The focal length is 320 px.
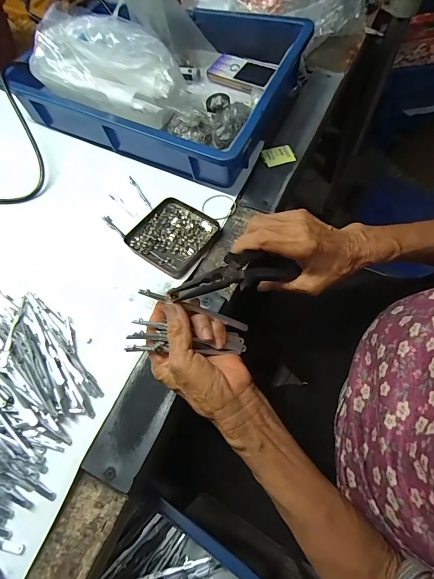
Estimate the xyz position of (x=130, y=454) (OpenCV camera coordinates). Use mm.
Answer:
(-81, 154, 297)

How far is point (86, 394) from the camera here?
33.2 cm

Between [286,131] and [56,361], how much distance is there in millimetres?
458

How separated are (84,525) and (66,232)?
35.3cm

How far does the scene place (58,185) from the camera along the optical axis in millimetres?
502

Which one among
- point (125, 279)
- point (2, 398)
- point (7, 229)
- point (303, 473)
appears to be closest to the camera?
point (303, 473)

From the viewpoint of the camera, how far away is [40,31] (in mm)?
427

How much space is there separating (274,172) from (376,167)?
3.627ft

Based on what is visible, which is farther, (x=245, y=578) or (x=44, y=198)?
(x=44, y=198)

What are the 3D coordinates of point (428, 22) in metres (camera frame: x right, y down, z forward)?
(0.773, -0.975, 1.157)

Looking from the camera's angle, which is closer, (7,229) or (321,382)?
(7,229)

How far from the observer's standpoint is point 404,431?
0.254 metres

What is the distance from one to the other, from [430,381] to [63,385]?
0.343 m

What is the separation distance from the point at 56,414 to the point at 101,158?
1.294ft

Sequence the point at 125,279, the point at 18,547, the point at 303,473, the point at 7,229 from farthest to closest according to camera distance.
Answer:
the point at 7,229 > the point at 125,279 > the point at 18,547 > the point at 303,473

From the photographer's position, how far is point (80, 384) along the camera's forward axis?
336 mm

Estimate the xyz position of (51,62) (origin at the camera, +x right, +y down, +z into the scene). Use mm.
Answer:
(-228, -312, 436)

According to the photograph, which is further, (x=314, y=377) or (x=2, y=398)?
(x=314, y=377)

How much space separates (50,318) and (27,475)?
16.4 cm

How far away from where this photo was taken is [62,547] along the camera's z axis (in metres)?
0.279

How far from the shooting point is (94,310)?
38.8cm

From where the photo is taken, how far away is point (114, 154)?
1.697 ft

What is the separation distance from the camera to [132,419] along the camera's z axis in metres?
0.312
